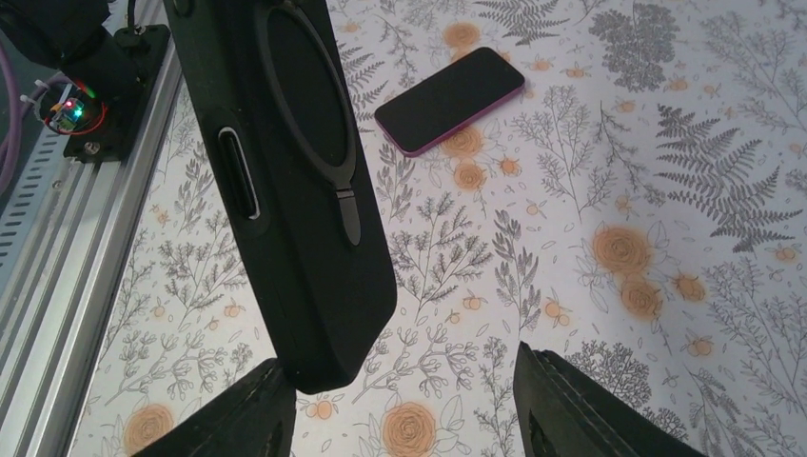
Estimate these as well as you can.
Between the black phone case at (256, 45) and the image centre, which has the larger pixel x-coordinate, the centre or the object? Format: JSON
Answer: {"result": "the centre"}
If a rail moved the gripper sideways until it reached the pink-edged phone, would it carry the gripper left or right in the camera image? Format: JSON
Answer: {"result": "right"}
